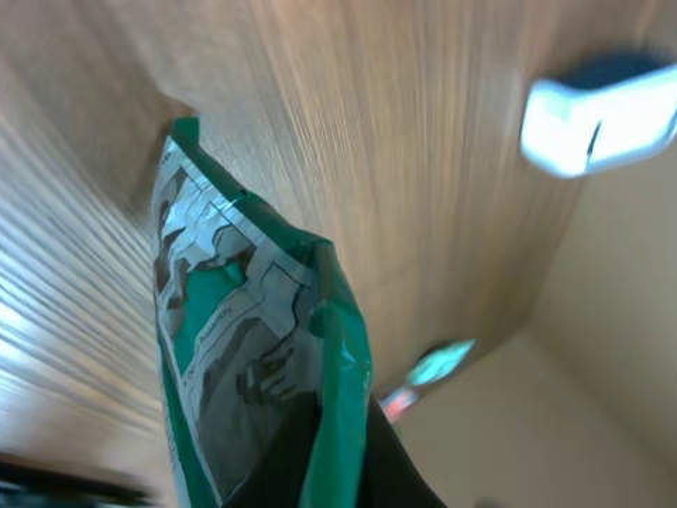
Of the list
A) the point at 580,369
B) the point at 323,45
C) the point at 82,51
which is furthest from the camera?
the point at 580,369

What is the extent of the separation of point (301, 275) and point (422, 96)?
11.36 inches

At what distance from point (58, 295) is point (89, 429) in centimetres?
19.1

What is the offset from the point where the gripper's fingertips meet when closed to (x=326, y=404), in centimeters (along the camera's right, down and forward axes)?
(-0.1, -0.9, -1.9)

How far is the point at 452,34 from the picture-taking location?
330 mm

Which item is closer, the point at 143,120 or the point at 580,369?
the point at 143,120

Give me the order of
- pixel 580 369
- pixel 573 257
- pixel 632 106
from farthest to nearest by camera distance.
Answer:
pixel 580 369 > pixel 573 257 > pixel 632 106

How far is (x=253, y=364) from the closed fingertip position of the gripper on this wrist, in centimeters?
2.7

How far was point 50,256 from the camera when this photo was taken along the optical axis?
11.10 inches

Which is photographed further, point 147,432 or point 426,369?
point 426,369

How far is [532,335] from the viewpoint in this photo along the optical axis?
1.016 m

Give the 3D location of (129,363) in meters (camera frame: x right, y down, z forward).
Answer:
(-0.181, 0.095, 0.393)

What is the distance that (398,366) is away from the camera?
764mm

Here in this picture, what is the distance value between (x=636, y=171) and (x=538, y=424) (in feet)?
1.999

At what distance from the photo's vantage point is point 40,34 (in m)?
0.203

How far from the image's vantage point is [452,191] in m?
0.478

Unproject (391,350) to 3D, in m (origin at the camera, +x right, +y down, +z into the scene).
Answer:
(0.080, 0.147, 0.697)

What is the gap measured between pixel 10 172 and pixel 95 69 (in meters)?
0.071

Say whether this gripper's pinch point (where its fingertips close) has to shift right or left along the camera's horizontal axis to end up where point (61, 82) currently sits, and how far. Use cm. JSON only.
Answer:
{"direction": "left", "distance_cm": 13.3}

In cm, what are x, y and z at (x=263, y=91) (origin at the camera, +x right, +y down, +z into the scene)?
(-4.6, -10.0, 28.1)

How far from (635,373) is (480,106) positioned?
61.3 cm

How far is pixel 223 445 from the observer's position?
111 mm

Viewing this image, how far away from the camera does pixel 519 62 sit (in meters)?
0.393

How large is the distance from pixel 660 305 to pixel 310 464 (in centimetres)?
72.8

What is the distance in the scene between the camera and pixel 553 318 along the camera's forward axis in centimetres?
90.5

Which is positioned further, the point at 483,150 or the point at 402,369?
the point at 402,369

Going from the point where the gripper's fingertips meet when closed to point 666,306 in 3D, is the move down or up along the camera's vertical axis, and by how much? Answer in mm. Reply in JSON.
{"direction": "down", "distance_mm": 39}
